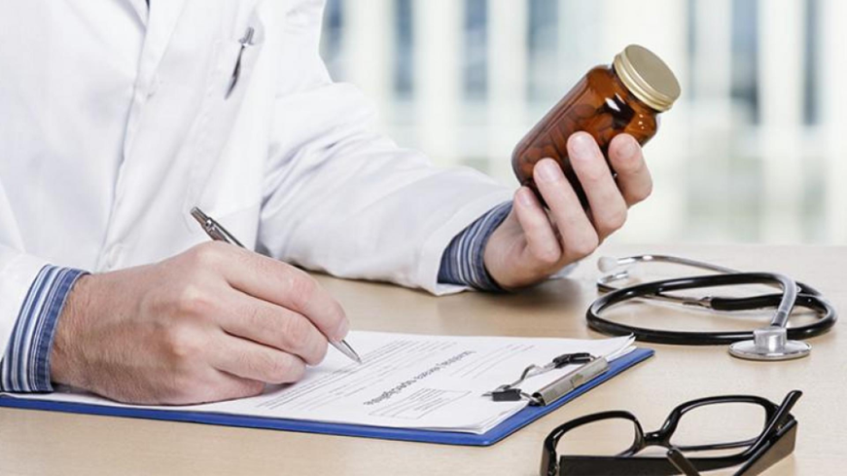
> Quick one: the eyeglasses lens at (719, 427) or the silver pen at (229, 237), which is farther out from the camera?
The silver pen
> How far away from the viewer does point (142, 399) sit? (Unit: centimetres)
113.3 centimeters
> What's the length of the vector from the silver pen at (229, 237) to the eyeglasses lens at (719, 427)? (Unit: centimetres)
35.3 centimeters
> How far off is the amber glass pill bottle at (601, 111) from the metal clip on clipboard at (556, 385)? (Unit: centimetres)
24.0 centimeters
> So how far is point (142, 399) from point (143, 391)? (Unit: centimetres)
0.5 centimeters
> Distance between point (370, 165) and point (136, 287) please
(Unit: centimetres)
49.5 centimeters
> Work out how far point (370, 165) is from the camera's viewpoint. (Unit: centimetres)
162.6 centimeters
